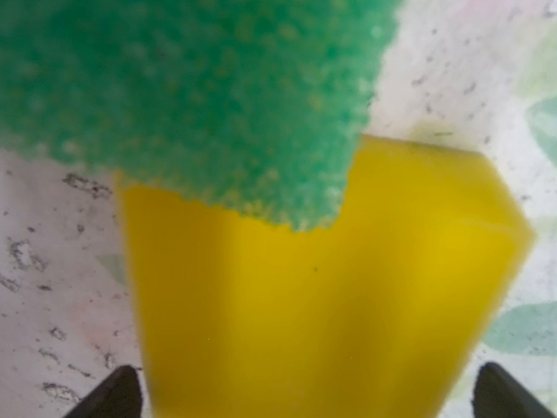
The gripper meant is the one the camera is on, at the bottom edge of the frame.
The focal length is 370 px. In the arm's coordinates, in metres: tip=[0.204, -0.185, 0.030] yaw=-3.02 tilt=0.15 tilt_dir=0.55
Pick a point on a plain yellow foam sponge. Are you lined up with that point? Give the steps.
Plain yellow foam sponge: pixel (353, 380)
Spot straight below the gripper: (306, 392)
Gap right in the picture ≈ 0.011 m
Gap up in the picture ≈ 0.014 m
Picture right, in the arm's axes = (cos(yaw), sin(yaw)) = (cos(-3.02), sin(-3.02)) = (-0.993, -0.121)
Picture up, in the arm's axes = (-sin(yaw), cos(yaw)) = (0.121, -0.993)
Move = gap right × picture right + gap up × picture up = 0.011 × (-0.993, -0.121) + 0.014 × (0.121, -0.993) = (-0.009, -0.015) m
New position = tip + move = (0.204, -0.185) + (-0.009, -0.015) = (0.195, -0.200) m
Distance to move = √((-0.009)² + (-0.015)²) = 0.017 m
Lined up (within 0.02 m)? 0.017 < 0.02, so yes
